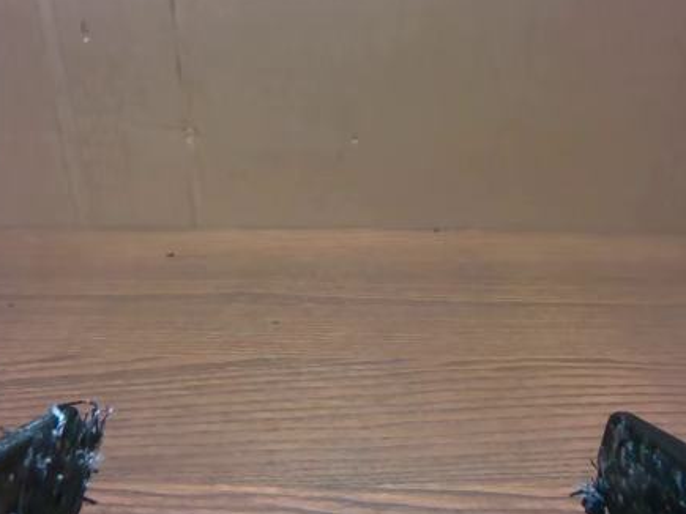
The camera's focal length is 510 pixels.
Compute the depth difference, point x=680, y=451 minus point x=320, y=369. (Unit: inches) -12.6 inches
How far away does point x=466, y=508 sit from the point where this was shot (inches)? 11.2 inches
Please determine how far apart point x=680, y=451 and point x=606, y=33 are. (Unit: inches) 22.9 inches
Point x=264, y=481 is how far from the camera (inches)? 11.9 inches
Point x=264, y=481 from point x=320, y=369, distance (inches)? 4.2 inches
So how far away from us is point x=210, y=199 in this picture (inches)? 24.6 inches
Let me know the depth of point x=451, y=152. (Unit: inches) 23.4 inches
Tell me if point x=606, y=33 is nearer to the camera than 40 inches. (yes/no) Yes
